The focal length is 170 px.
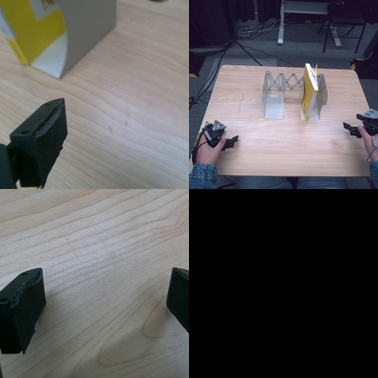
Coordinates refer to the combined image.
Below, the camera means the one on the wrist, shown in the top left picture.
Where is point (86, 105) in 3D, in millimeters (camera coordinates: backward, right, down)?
(-193, -9, 13)

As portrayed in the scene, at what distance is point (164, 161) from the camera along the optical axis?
0.151m

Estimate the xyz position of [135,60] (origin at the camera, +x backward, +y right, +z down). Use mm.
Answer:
(-228, 57, -46)

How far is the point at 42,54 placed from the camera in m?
0.248

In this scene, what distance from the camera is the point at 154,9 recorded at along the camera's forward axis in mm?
303

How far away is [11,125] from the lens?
18.7 cm

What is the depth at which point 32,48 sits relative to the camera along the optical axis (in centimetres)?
23.0

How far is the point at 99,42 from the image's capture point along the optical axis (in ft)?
0.841

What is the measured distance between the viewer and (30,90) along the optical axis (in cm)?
21.3

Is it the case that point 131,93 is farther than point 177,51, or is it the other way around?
point 177,51

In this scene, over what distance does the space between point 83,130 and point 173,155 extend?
3.59 inches

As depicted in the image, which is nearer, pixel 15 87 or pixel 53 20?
pixel 15 87

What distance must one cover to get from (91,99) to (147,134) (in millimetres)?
73

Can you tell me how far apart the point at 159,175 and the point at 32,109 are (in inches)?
5.74

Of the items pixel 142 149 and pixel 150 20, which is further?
pixel 150 20

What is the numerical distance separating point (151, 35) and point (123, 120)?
0.515 feet

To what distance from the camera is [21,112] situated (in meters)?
0.196

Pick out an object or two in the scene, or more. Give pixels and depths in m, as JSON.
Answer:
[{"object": "box", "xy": [87, 27], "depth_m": 0.219}, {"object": "book", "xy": [34, 27], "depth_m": 0.221}]
